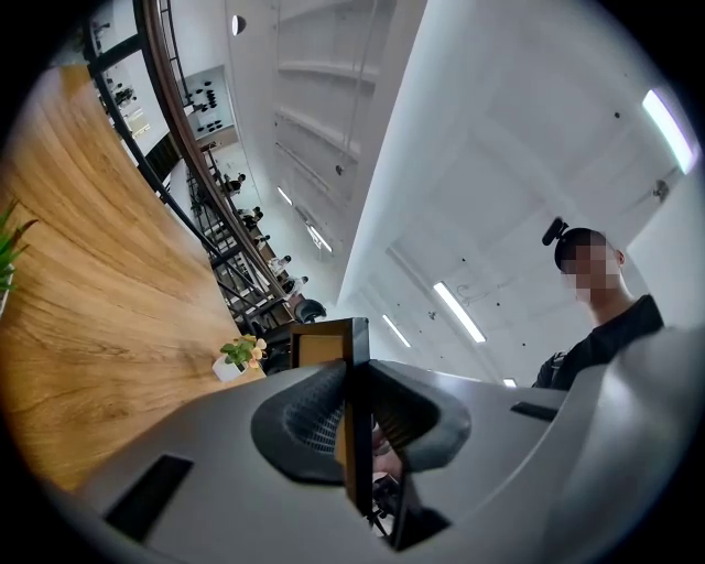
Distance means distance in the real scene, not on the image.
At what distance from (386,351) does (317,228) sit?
4.692 meters

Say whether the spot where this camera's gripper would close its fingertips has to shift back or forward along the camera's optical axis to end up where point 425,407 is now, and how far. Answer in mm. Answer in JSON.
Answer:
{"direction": "back", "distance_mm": 55}

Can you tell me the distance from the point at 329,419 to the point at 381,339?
5759 millimetres

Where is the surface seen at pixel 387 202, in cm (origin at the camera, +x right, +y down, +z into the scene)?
(42.3, -96.8, 193.1)

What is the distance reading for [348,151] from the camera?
9.000ft

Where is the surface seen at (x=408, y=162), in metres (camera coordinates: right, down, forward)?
(0.567, -1.214, 1.459)

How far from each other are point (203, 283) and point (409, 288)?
12.823 ft

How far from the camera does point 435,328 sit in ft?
12.762

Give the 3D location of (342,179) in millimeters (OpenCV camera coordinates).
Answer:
(-246, -2265, 3384)

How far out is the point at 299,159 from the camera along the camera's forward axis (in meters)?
4.035

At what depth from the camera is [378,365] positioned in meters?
0.094

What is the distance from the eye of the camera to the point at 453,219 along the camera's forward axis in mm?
2328

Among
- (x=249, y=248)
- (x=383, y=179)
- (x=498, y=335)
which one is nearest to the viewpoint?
(x=249, y=248)

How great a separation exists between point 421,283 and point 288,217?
488.2 centimetres

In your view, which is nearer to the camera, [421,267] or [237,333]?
[237,333]

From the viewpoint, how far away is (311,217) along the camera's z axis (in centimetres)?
529.4

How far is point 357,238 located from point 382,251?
1605mm

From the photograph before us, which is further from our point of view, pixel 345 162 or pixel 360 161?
pixel 345 162

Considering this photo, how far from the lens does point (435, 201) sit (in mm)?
2384

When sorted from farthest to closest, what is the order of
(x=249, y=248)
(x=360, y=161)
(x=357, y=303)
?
1. (x=357, y=303)
2. (x=360, y=161)
3. (x=249, y=248)

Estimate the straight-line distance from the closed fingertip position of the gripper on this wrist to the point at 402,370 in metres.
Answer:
0.033

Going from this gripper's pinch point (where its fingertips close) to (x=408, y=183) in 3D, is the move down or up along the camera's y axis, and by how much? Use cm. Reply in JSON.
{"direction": "up", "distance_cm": 125.8}

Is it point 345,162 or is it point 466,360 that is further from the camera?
point 466,360

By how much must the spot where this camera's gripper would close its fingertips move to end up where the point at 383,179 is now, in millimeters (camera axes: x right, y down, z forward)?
(292, -1038, 1349)

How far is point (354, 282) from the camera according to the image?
433.4 centimetres

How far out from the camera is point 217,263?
3.231 ft

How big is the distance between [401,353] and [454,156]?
5.559 meters
